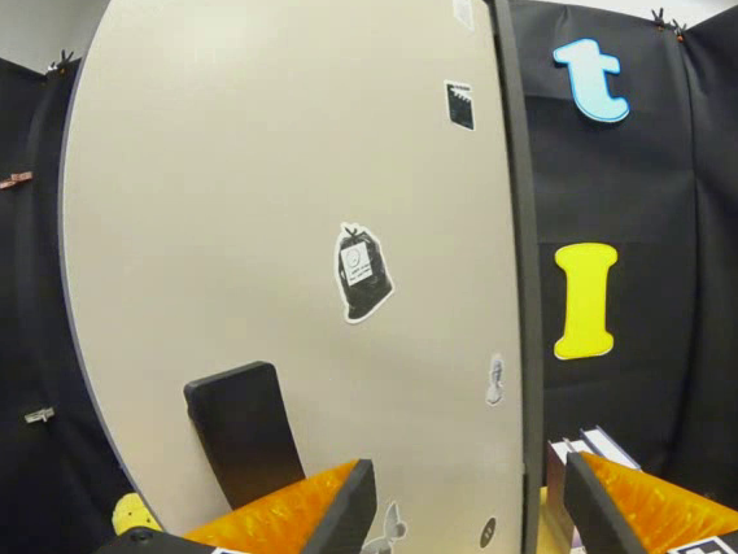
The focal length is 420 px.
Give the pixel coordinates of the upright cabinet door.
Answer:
[273, 226]

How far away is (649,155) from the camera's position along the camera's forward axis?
0.861 m

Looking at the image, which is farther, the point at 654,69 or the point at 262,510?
the point at 654,69

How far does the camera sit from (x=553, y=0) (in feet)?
2.792

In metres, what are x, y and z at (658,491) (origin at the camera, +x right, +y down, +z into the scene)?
(0.080, 0.074, 0.088)

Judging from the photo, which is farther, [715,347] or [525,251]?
[715,347]

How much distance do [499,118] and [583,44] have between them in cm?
80.4

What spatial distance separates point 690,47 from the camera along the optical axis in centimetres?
78.5

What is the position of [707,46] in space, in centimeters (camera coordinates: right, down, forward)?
(87.5, -76.4, 72.1)

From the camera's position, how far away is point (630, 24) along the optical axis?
0.826 m

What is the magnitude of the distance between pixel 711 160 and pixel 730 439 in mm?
874

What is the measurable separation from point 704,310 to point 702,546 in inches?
44.37

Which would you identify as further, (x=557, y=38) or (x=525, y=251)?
(x=557, y=38)

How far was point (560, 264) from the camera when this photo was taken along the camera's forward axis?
0.899m

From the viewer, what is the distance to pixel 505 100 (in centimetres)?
37.5

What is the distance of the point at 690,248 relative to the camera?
0.872 meters

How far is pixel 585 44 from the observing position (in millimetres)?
838

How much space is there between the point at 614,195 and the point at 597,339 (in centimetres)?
41.0
